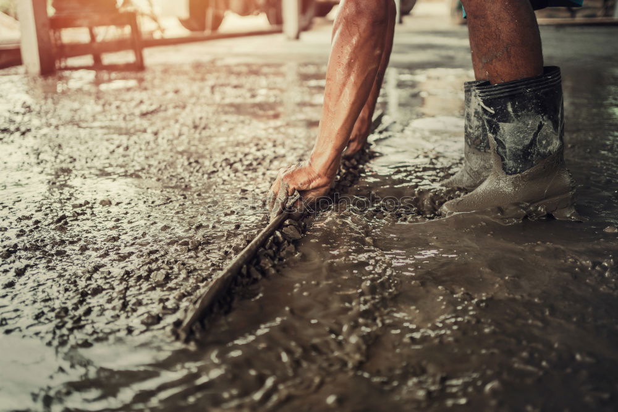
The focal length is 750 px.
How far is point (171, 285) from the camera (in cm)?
134.6
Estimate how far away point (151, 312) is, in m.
1.276
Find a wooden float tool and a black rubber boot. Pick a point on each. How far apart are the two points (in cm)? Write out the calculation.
Wooden float tool: pixel (239, 262), depth: about 134.7 cm
Black rubber boot: pixel (523, 150), depth: about 158.1 cm
Difference in the image plane: about 61.5 cm
Depth difference = 158.1 - 134.7 = 23.4 cm
Distance = sqrt(difference in the image plane^2 + depth difference^2) = sqrt(61.5^2 + 23.4^2) = 65.8 cm
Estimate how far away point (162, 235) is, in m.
1.533
